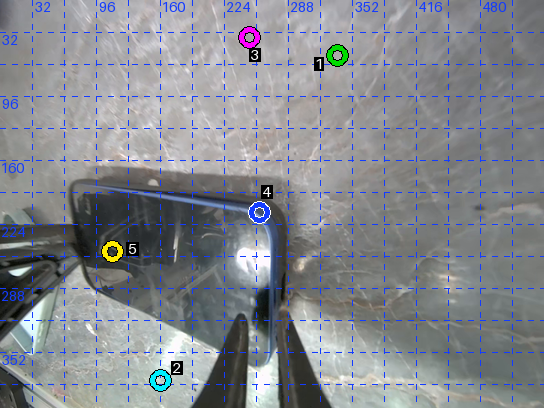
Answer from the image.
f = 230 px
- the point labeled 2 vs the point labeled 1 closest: point labeled 1
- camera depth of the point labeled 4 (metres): 0.095
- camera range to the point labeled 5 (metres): 0.140
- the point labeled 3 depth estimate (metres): 0.093
